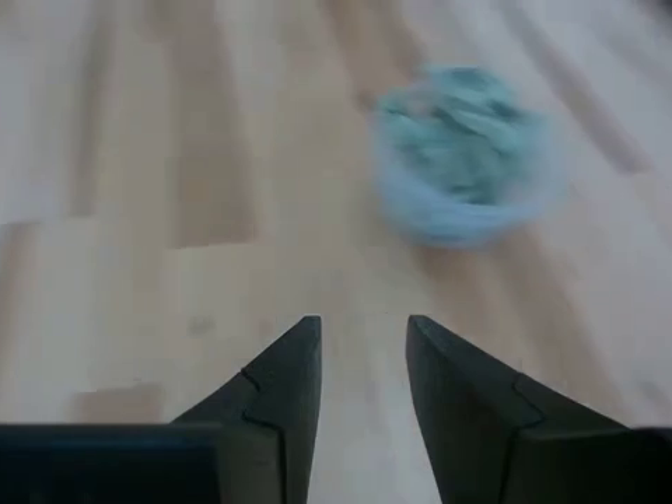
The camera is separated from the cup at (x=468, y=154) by 9.1 inches.
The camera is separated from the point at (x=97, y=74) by 12.5 inches.
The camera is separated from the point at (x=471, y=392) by 2.8 inches.
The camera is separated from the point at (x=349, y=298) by 9.6 inches.
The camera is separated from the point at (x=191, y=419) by 2.4 inches.
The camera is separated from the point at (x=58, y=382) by 7.8 inches.
